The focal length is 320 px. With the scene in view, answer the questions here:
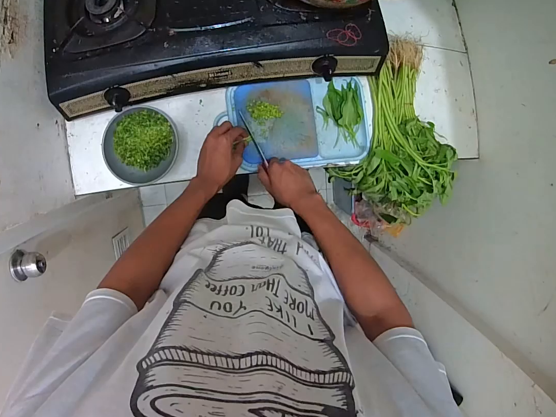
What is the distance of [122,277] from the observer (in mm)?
368

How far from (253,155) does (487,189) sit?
67.1 centimetres

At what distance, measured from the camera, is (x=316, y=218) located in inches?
20.85

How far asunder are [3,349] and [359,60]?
37.23 inches

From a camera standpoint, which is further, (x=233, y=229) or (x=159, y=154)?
(x=159, y=154)

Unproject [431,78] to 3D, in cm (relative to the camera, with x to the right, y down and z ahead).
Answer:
(42.0, -34.0, 72.0)

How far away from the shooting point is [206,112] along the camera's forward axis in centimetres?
65.2

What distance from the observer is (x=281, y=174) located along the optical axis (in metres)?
0.599

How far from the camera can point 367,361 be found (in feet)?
1.030

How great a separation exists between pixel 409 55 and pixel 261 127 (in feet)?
1.357

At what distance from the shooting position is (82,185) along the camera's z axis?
2.080ft

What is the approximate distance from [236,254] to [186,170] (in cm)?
35.0

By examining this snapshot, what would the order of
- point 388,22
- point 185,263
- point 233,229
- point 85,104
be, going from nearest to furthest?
1. point 185,263
2. point 233,229
3. point 85,104
4. point 388,22

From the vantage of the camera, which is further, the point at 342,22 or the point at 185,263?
the point at 342,22

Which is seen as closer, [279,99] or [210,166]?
[210,166]

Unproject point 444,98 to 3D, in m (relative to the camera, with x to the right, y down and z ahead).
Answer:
(0.464, -0.294, 0.737)

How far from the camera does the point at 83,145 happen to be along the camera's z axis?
0.616 metres

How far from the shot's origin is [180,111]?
64.5 cm

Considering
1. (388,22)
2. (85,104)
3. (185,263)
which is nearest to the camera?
(185,263)

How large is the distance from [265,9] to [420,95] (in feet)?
1.458

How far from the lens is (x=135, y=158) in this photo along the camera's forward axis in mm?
612

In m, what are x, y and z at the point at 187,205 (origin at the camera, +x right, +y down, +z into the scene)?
(-0.148, -0.006, 0.505)

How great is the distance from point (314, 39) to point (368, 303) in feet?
1.554
